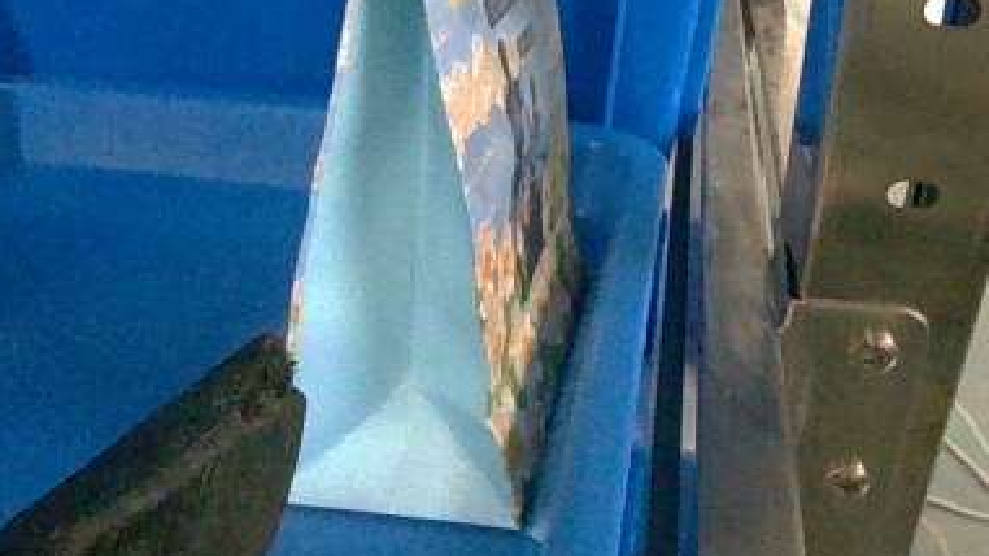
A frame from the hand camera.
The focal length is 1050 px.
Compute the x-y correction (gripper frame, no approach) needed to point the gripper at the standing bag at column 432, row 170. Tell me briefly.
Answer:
The gripper should go 2.1 in left and 1.7 in down.
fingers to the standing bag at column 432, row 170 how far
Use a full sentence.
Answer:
The standing bag at column 432, row 170 is located 5.0 in from the end effector's fingertips.
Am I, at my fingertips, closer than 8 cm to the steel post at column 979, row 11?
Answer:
No.
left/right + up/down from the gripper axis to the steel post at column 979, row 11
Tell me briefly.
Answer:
It's 2.6 in right and 0.9 in down.
